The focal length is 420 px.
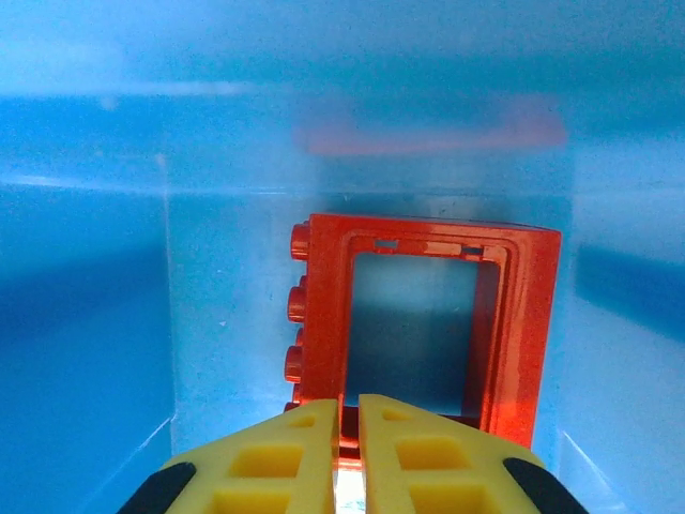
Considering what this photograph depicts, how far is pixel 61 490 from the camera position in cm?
9.1

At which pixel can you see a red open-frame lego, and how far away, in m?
(427, 321), 0.121 m

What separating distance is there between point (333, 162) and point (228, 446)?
81 mm

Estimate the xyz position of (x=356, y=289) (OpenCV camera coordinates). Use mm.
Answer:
(4, 9, 121)

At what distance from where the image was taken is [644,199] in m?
0.12

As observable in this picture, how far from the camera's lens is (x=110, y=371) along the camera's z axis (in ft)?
0.34

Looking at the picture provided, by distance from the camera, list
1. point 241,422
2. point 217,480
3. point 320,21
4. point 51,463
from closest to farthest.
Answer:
point 217,480 → point 51,463 → point 320,21 → point 241,422

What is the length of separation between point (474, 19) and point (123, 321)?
0.12 m

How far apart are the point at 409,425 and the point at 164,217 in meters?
0.09

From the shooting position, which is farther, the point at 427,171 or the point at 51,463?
the point at 427,171

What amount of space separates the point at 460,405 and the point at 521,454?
0.195 ft

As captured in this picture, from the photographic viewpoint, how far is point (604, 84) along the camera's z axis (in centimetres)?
11.3

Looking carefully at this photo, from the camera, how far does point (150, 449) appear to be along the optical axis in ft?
0.40

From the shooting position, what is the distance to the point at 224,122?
12.0 cm

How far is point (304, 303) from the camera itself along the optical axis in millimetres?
95

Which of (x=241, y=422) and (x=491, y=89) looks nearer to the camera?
(x=491, y=89)

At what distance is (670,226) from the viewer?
121mm

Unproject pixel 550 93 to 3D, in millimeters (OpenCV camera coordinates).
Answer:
(57, -45, 114)
